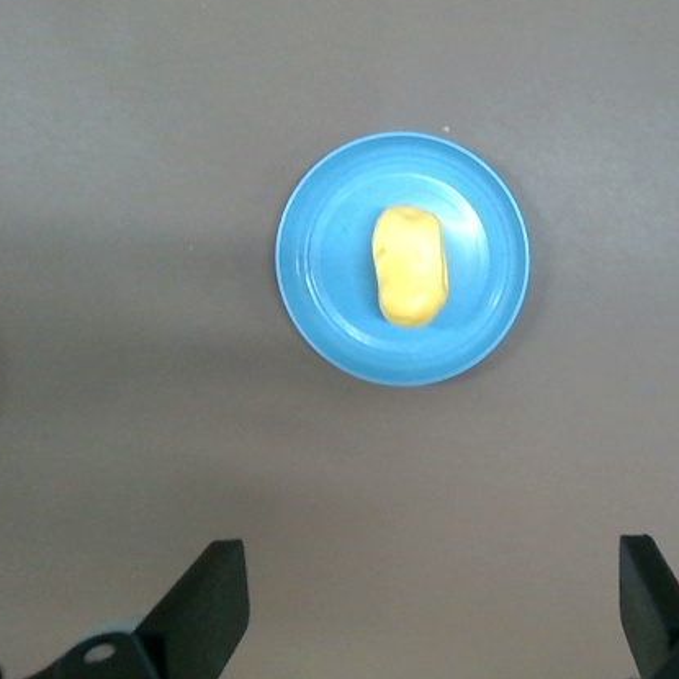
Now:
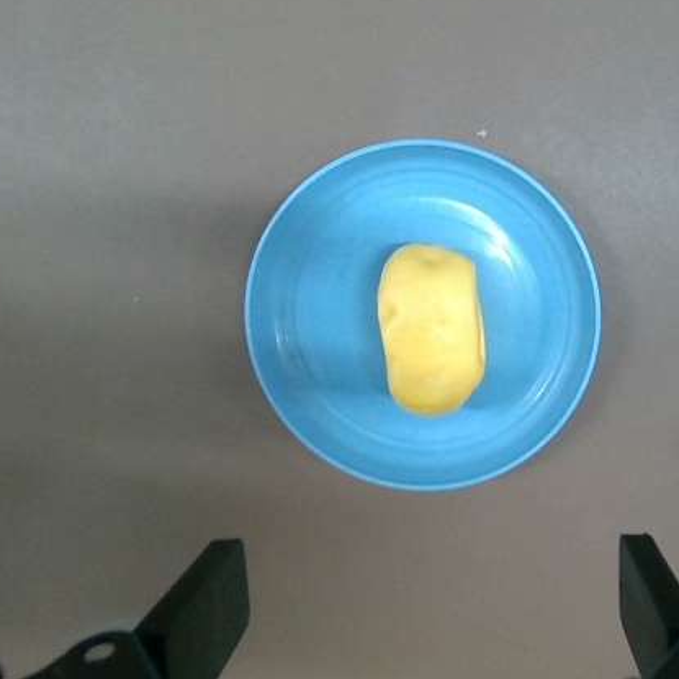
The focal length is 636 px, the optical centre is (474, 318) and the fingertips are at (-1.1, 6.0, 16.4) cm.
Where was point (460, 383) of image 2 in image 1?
[430, 302]
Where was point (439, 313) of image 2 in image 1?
[416, 252]
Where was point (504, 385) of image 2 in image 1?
[462, 311]
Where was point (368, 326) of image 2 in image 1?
[365, 266]
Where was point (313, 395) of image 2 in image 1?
[322, 313]
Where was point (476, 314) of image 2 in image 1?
[442, 256]
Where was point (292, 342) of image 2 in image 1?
[308, 277]
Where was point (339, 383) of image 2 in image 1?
[342, 308]
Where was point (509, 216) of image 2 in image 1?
[466, 189]
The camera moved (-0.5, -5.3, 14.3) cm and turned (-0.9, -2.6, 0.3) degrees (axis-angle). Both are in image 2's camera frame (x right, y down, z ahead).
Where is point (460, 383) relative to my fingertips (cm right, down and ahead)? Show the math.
In image 1: (430, 302)
Lens distortion: small
With the camera's turn undone = (430, 302) rotated by (0.9, 2.6, -0.3) degrees = (459, 292)
Parallax in y = 292 - 383 = -91 px
Pixels from centre = 292 - 318 = -26 px
Depth = (focal length * move down - pixels from centre * move ahead) / parallax = (636 * (-5.3) - (-26) * 14.3) / (-91) = (-3370.8 - (-371.8)) / (-91) = -2999 / (-91) = 33.0 cm
Right of the camera = (x - centre x) * depth / focal length = (460 - 474) * 33.0 / 636 = -0.7 cm
Down from the camera = (y - centre y) * depth / focal length = (383 - 318) * 33.0 / 636 = 3.4 cm
Offset = (right, down, depth) - fingertips = (-0.7, 3.4, 33.0) - (-1.1, 6.0, 16.4) = (0.4, -2.6, 16.6) cm
Between the fingers? no
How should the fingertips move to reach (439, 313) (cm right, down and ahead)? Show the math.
In image 1: (416, 252)
Lens distortion: small
With the camera's turn undone = (416, 252) rotated by (0.9, 2.6, -0.3) degrees = (445, 242)
Parallax in y = 242 - 313 = -71 px
Pixels from centre = 242 - 318 = -76 px
Depth = (focal length * move down - pixels from centre * move ahead) / parallax = (636 * (-5.3) - (-76) * 14.3) / (-71) = (-3370.8 - (-1086.8)) / (-71) = -2284 / (-71) = 32.2 cm
Right of the camera = (x - centre x) * depth / focal length = (439 - 474) * 32.2 / 636 = -1.8 cm
Down from the camera = (y - centre y) * depth / focal length = (313 - 318) * 32.2 / 636 = -0.3 cm
Offset = (right, down, depth) - fingertips = (-1.8, -0.3, 32.2) - (-1.1, 6.0, 16.4) = (-0.7, -6.3, 15.8) cm
Between the fingers? no
